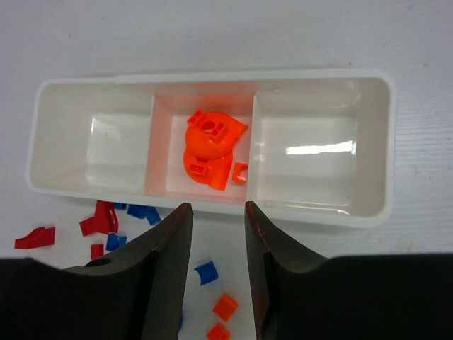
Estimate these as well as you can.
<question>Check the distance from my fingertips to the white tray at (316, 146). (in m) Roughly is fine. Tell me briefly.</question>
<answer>Looks like 0.12 m.</answer>
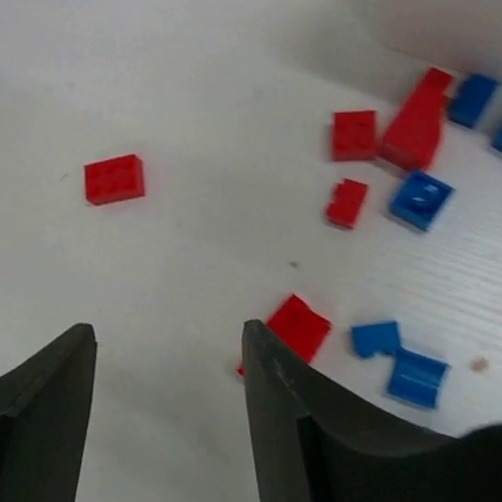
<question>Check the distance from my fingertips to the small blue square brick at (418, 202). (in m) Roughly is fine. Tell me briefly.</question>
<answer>Looks like 0.10 m.</answer>
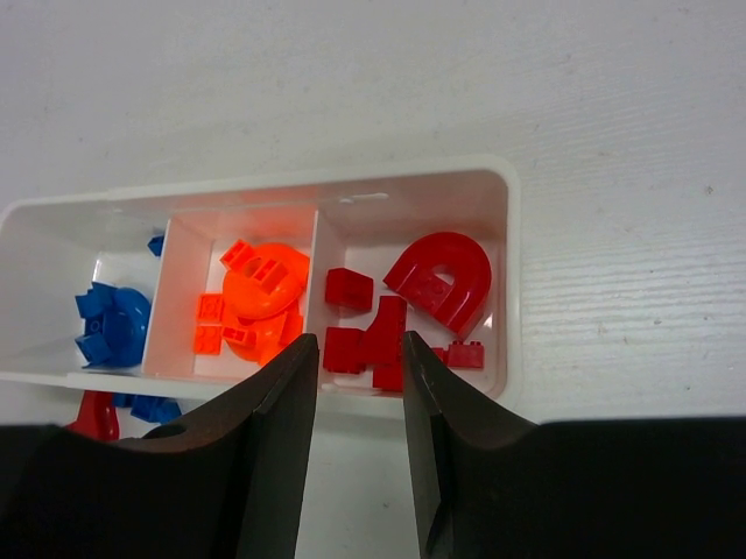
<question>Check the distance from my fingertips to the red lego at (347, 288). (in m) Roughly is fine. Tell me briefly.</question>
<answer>Looks like 0.07 m.</answer>
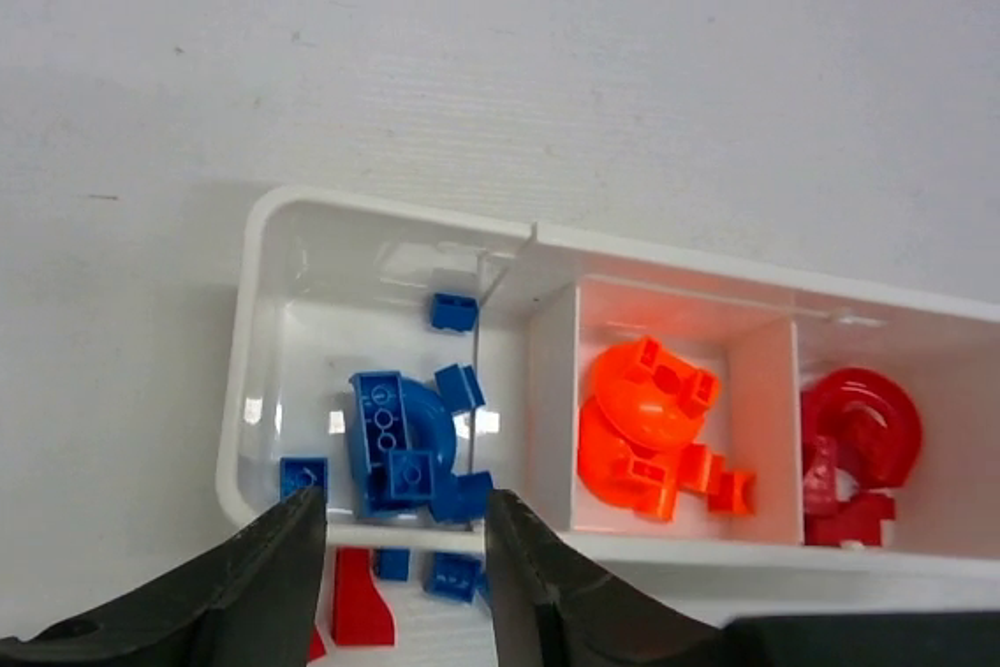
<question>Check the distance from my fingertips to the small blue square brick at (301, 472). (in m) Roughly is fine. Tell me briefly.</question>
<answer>Looks like 0.09 m.</answer>
